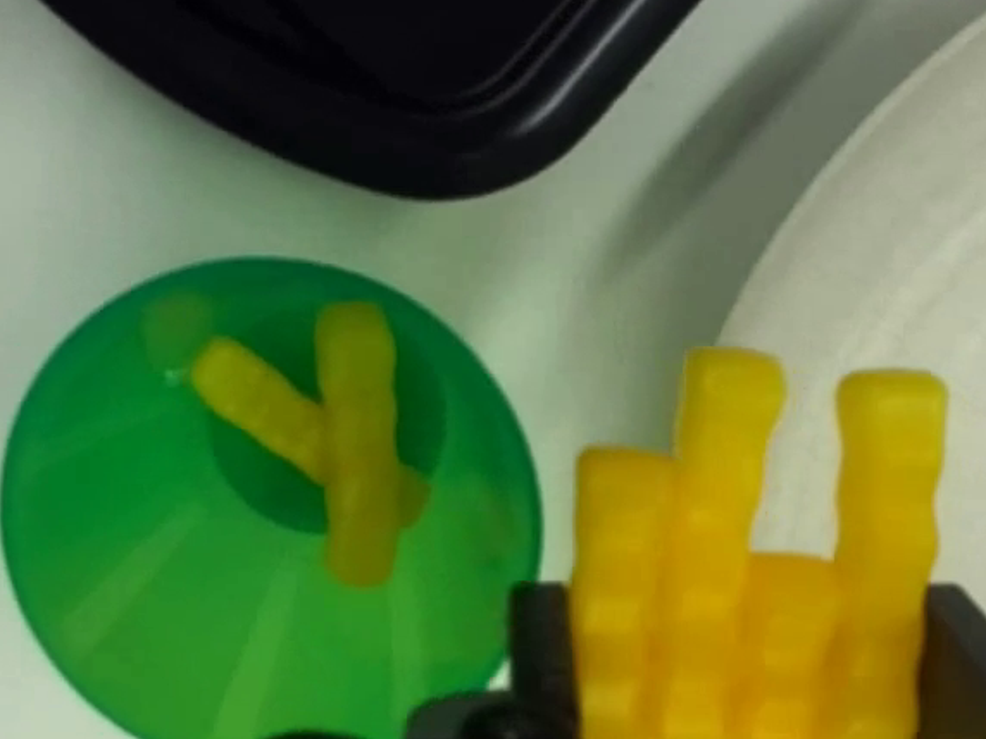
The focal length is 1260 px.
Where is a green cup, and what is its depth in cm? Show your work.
Position in the image: (209, 638)
Opposite edges: (1, 537), (535, 482)
Apparent size = sqrt((535 - 1)^2 + (537 - 482)^2) = 537 px
Physical size ≈ 8.1 cm
Distance = focal length * physical size / apparent size = 1260 * 8.1 / 537 = 19.0 cm
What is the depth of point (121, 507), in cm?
20.1
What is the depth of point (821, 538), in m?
0.26
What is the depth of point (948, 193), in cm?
23.7
